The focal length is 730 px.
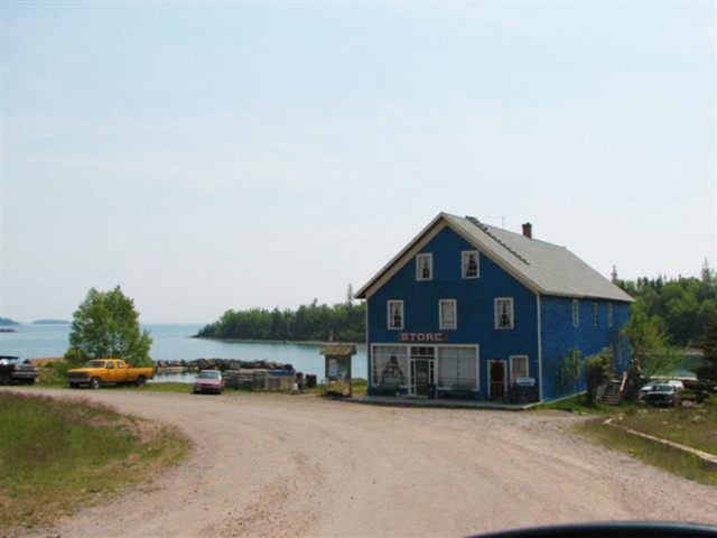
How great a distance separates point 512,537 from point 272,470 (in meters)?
14.2

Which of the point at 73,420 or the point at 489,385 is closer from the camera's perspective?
the point at 73,420

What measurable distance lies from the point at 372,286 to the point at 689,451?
80.2 feet

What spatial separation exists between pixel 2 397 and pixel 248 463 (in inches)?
647

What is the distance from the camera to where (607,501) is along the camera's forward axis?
44.9ft

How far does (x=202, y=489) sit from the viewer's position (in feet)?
50.2

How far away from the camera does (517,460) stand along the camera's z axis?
61.2 ft

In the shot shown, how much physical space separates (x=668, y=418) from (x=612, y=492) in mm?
15656

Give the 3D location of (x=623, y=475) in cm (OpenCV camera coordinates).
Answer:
(605, 472, 1656)

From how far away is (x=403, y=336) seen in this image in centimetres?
4050

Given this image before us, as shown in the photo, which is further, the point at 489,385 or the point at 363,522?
the point at 489,385

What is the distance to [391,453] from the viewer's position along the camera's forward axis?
64.8ft

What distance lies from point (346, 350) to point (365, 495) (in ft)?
92.0

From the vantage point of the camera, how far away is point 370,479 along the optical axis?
16078mm

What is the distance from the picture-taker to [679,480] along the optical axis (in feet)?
52.9

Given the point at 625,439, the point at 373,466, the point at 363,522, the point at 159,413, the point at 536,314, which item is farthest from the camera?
the point at 536,314

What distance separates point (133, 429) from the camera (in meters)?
24.3

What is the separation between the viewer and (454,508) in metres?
13.2

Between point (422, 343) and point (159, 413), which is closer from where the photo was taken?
point (159, 413)

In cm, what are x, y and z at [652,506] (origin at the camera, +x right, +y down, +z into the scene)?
(540, 435, 1333)

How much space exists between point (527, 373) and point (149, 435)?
20270 mm

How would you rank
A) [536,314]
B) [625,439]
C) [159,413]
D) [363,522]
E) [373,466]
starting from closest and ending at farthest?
[363,522], [373,466], [625,439], [159,413], [536,314]

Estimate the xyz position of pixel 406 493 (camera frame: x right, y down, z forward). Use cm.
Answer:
(95, 450, 1455)
